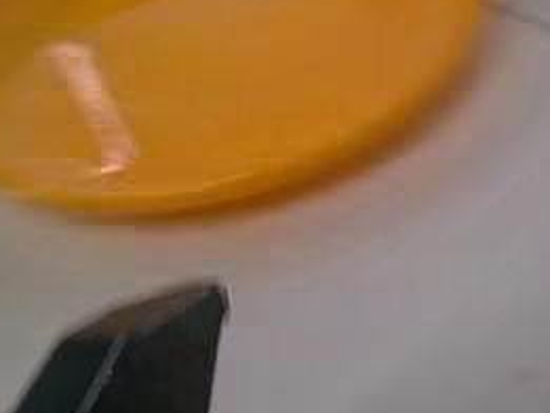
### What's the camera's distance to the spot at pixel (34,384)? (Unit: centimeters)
7.3 cm.

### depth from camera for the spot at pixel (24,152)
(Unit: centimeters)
28.0 cm.

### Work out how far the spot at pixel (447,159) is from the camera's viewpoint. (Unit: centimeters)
24.6 cm.

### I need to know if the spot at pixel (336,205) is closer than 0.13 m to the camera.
No.

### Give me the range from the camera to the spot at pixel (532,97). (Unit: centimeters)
26.0 cm.

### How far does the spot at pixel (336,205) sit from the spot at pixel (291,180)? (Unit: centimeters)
1.5 cm.

